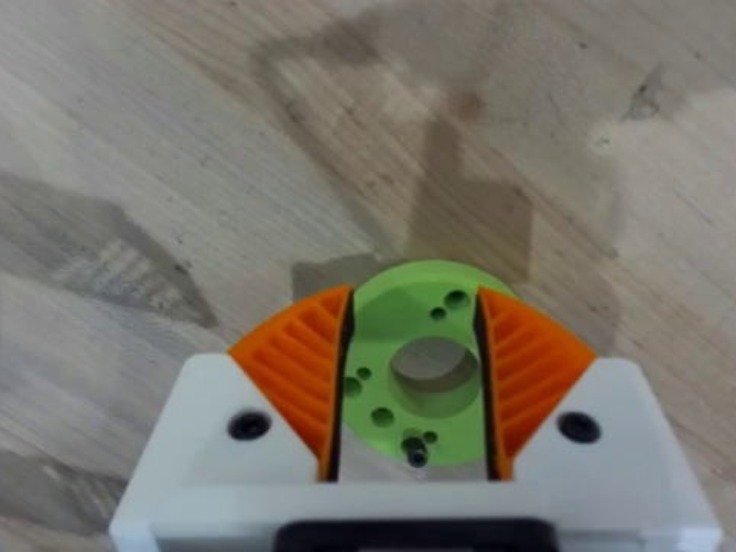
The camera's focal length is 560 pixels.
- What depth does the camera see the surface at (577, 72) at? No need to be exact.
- 20 cm
